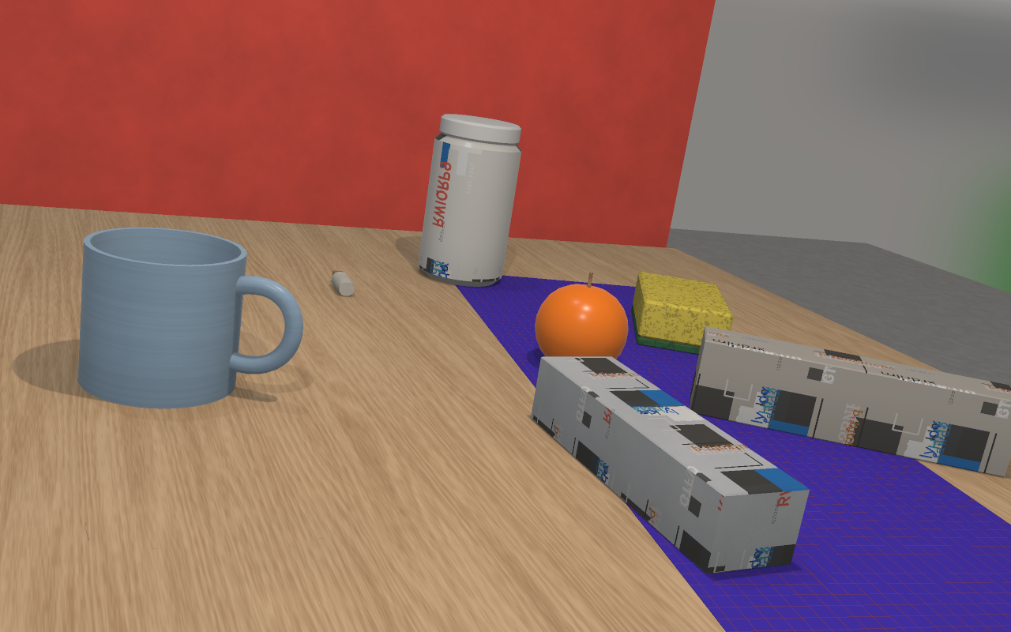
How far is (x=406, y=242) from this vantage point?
100.5cm

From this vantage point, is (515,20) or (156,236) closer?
(156,236)

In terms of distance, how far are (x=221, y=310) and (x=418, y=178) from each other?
0.574m

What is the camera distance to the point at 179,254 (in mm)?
583

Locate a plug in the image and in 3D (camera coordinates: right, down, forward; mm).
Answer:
(342, 283), at (-125, -25, 778)

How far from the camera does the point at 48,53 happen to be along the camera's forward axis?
35.92 inches

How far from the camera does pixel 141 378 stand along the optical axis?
52.0cm

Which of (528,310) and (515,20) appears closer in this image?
(528,310)

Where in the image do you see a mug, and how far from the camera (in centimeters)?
[171, 317], 51.4 centimeters

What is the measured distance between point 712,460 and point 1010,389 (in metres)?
0.270

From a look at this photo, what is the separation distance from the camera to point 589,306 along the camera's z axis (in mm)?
662

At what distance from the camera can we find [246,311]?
708mm

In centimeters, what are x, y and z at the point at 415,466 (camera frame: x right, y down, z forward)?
(-4.5, 7.5, 50.6)

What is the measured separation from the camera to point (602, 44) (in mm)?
1122

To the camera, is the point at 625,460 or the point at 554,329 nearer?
the point at 625,460

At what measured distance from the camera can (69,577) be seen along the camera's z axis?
37.0 cm

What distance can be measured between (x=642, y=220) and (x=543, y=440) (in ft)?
2.256

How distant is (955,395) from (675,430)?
21.9 centimetres

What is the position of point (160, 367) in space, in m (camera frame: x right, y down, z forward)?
(-0.177, 0.026, 0.520)
